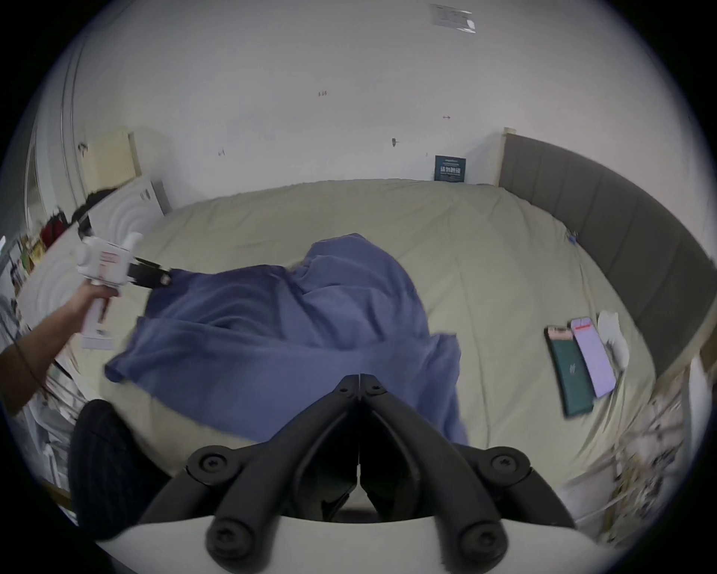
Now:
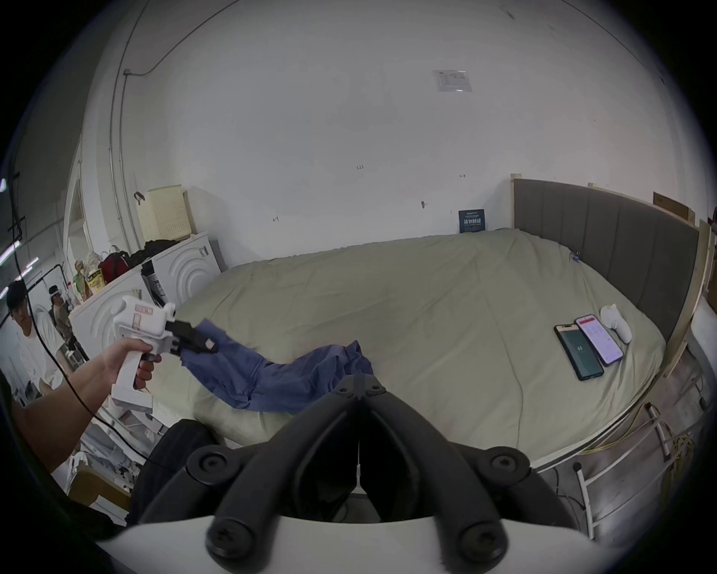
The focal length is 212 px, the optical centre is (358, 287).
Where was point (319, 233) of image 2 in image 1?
[268, 168]
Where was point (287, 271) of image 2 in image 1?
[222, 213]
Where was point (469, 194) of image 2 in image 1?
[452, 140]
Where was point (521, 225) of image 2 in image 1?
[507, 185]
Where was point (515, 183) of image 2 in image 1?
[508, 138]
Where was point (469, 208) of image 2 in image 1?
[448, 155]
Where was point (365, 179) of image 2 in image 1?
[327, 107]
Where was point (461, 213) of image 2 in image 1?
[438, 159]
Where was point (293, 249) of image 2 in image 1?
[239, 186]
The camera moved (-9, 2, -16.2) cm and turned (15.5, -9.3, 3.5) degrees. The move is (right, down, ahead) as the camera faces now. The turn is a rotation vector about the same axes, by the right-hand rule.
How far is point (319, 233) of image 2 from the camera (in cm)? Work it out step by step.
In image 1: (268, 168)
Lens distortion: too large to triangulate
Depth by eye ~ 136.5 cm
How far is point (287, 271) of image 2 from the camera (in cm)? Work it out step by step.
In image 1: (222, 213)
Lens distortion: too large to triangulate
Depth by eye ~ 105.2 cm
